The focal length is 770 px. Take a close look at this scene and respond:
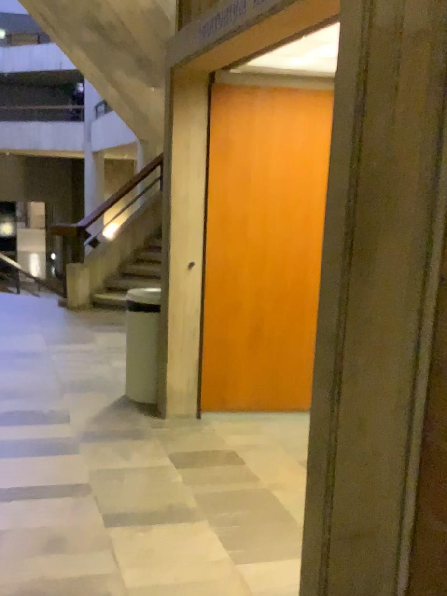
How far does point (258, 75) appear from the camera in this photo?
4546 mm

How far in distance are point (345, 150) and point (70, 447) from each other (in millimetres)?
2488

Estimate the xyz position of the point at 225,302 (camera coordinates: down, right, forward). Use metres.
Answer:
(0.03, 0.01, 4.75)

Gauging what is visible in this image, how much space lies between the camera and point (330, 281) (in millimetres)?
2323

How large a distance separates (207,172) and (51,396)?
1723mm

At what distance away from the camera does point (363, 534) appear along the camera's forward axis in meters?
2.45

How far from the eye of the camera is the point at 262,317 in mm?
4818

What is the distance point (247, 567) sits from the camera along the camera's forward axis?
291 centimetres

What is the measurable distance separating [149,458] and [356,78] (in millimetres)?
2422

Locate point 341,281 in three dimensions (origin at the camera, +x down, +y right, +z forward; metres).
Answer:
(-0.05, 0.35, 2.31)

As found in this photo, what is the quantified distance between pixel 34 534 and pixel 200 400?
1854 millimetres

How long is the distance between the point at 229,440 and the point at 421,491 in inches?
77.3

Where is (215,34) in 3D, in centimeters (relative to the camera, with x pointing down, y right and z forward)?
(-116, -4, 351)

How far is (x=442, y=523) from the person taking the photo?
2.36 meters

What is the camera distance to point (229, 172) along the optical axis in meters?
4.64

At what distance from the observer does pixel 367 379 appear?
236 cm

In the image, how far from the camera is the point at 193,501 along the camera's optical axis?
137 inches
